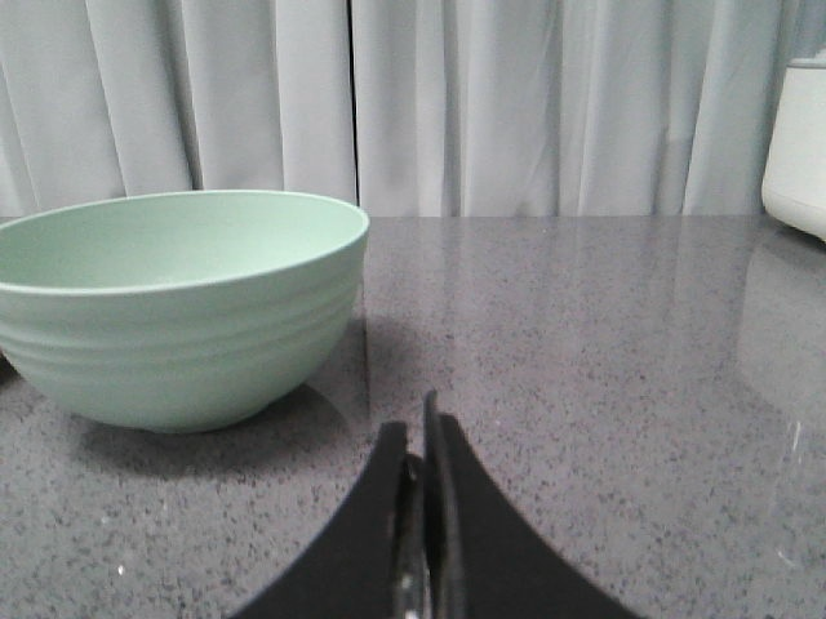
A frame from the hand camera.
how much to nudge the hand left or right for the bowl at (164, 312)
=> 9.8 cm to the left
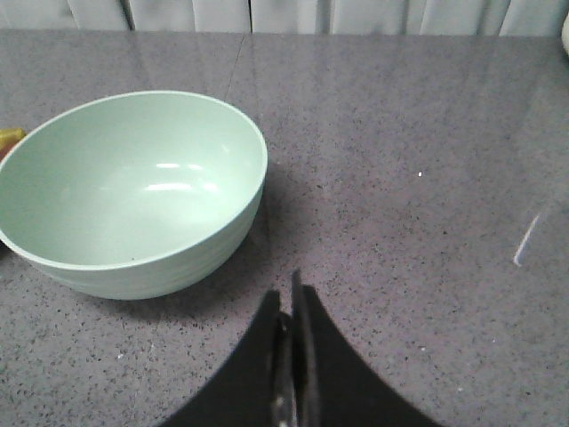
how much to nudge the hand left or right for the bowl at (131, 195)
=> 14.4 cm to the left
